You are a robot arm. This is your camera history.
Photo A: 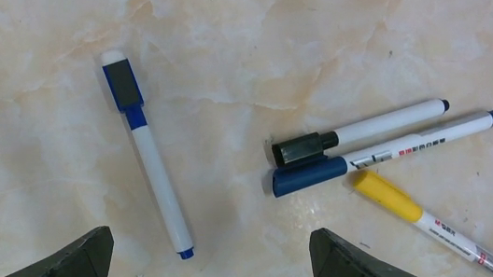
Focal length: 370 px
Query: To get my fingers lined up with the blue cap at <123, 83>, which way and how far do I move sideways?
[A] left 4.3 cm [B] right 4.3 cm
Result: A
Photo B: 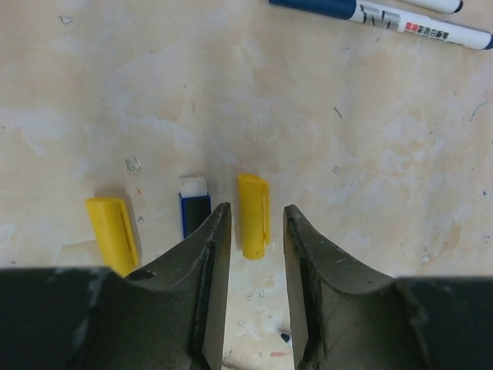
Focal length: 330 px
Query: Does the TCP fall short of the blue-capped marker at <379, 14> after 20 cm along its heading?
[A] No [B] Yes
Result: A
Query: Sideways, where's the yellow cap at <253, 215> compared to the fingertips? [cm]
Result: left 0.3 cm
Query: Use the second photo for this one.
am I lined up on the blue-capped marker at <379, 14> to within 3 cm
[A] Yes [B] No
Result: B
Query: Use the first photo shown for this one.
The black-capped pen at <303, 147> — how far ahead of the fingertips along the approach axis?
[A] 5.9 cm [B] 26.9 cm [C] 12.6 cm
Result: A
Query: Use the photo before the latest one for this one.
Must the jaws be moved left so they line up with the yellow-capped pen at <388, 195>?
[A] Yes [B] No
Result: B
